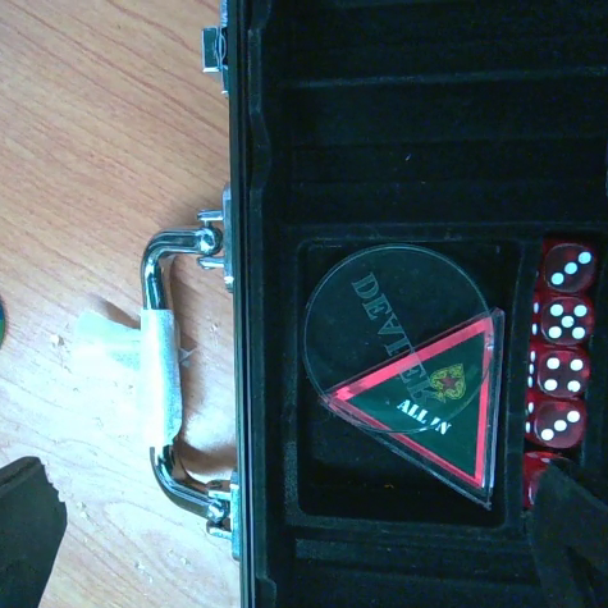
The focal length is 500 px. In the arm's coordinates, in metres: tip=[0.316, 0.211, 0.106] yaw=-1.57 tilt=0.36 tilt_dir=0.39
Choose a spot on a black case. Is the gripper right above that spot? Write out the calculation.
Black case: at (444, 127)
Going straight down, the gripper lands at: (327, 380)
Error right in the image ≈ 0.037 m
Error up in the image ≈ 0.084 m
Image right, in the arm's axes = (cos(yaw), sin(yaw)) = (cos(-1.57), sin(-1.57)) = (0.001, -1.000)
Image up, in the arm's axes = (-sin(yaw), cos(yaw)) = (1.000, 0.001)
Move = error right × image right + error up × image up = 0.037 × (0.001, -1.000) + 0.084 × (1.000, 0.001) = (0.084, -0.037) m
Target = tip + move = (0.316, 0.211) + (0.084, -0.037) = (0.400, 0.174) m
Distance to move = √(0.084² + (-0.037)²) = 0.092 m
Lined up (within 0.02 m)? 0.092 ≥ 0.02, so no
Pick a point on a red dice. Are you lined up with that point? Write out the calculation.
Red dice: at (556, 421)
Going straight down, the gripper lands at: (327, 380)
Error right in the image ≈ 0.073 m
Error up in the image ≈ -0.010 m
Image right, in the arm's axes = (cos(yaw), sin(yaw)) = (cos(-1.57), sin(-1.57)) = (0.001, -1.000)
Image up, in the arm's axes = (-sin(yaw), cos(yaw)) = (1.000, 0.001)
Move = error right × image right + error up × image up = 0.073 × (0.001, -1.000) + (-0.010) × (1.000, 0.001) = (-0.010, -0.073) m
Target = tip + move = (0.316, 0.211) + (-0.010, -0.073) = (0.306, 0.138) m
Distance to move = √((-0.010)² + (-0.073)²) = 0.074 m
Lined up (within 0.02 m)? 0.074 ≥ 0.02, so no
